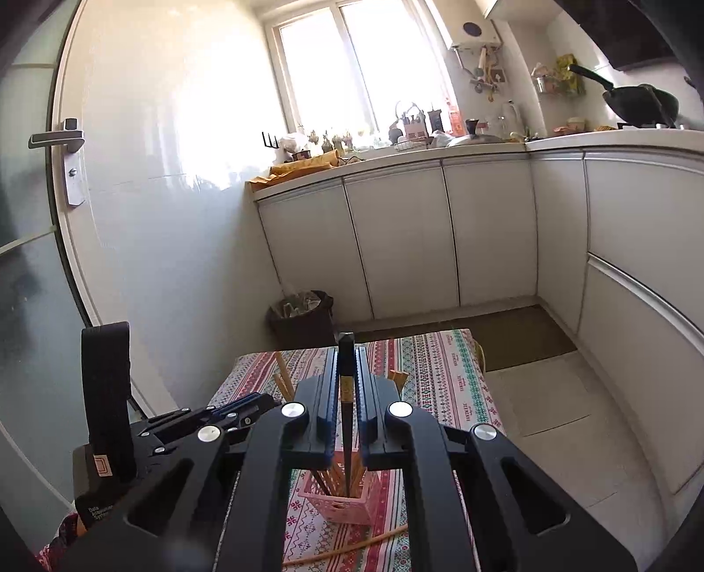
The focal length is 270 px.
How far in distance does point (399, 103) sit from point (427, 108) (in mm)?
175

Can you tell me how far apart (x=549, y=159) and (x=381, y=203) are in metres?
0.69

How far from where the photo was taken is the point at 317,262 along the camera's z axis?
3.782 ft

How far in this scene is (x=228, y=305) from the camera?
2.758ft

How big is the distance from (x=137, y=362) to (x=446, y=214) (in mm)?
1075

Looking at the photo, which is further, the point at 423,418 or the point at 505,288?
the point at 505,288

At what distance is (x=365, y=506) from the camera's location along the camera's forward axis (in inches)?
8.76

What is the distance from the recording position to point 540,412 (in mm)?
595

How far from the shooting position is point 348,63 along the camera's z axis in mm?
1296

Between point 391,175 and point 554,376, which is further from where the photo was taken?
point 391,175

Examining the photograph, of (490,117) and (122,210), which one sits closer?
(122,210)

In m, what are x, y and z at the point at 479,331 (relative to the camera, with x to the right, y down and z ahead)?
(0.569, 0.170, 1.056)

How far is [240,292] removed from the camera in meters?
0.92

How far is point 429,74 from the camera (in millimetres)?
1229

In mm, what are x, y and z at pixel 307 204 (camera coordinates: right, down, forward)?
(-159, -354, 1058)

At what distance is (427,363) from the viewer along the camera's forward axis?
1.734ft

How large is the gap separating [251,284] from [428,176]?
31.24 inches

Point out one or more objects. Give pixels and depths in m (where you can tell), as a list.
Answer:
- black chopstick (347, 418)
- holder (339, 506): 0.232 m
- door (26, 220)
